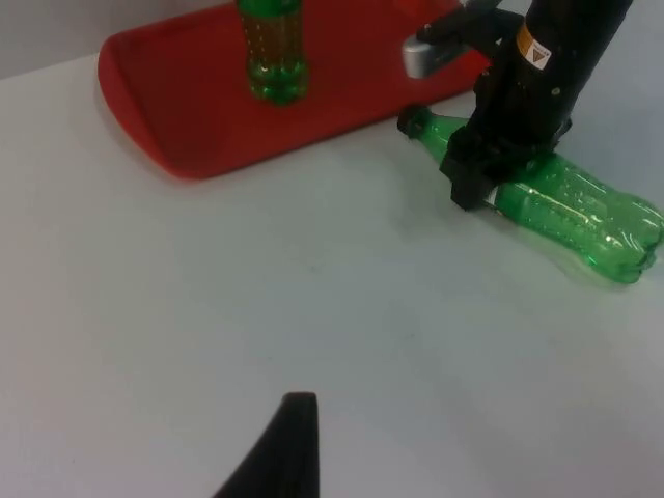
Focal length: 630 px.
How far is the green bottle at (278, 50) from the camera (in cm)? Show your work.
Real size ≈ 5.2 cm
Edge pixels: (247, 53), (301, 49)
Size in the image = sqrt((301 - 247)^2 + (53 - 49)^2) = 54 px
Distance = focal length * real size / size in the image = 630 * 5.2 / 54 = 60.7 cm
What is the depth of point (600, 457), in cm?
40.6
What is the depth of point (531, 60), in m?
0.430
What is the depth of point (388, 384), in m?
0.440
